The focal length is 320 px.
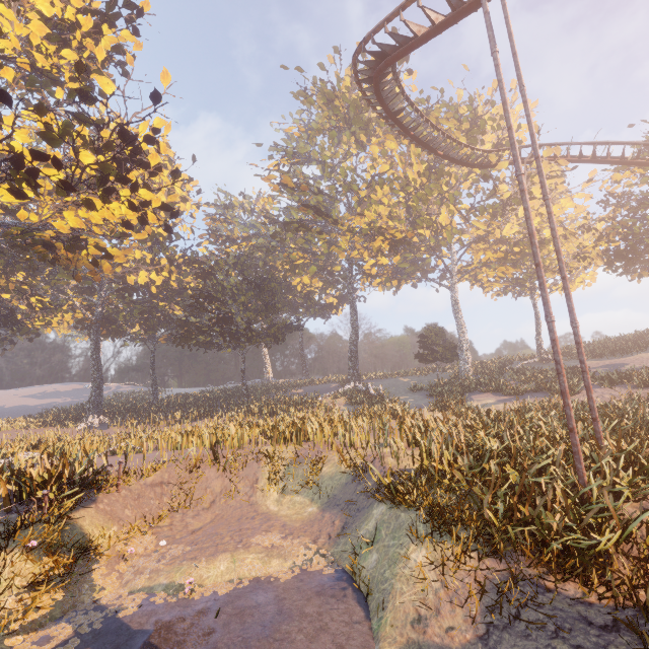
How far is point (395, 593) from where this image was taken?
5.98 m

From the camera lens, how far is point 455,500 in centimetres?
795

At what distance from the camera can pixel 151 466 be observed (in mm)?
11555

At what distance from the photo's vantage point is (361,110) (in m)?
37.0

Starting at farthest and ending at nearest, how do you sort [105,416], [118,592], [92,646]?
[105,416]
[118,592]
[92,646]

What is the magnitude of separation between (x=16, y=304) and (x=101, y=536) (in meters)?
43.9

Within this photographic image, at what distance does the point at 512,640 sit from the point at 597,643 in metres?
1.11

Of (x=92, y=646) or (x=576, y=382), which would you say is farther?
(x=576, y=382)

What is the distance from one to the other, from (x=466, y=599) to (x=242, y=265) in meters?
39.6

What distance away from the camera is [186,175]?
126ft

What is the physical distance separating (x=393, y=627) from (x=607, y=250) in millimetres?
38522

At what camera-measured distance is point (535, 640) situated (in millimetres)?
4840

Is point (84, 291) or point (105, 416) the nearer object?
point (105, 416)

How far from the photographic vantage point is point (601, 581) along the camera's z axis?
5512 mm

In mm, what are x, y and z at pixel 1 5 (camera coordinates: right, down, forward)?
(-11050, -10911, 11102)

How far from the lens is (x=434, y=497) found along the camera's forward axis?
7.92m

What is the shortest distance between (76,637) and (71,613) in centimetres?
100

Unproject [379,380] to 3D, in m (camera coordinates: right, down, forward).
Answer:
(7.86, 8.01, 46.16)

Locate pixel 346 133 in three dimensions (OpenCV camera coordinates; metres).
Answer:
(2.57, -22.49, 38.19)

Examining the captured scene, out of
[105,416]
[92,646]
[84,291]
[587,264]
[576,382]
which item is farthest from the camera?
[84,291]

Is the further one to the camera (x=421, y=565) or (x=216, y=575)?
(x=216, y=575)

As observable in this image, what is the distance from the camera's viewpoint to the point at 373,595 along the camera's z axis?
646 centimetres

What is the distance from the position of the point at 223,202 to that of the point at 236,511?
59649mm
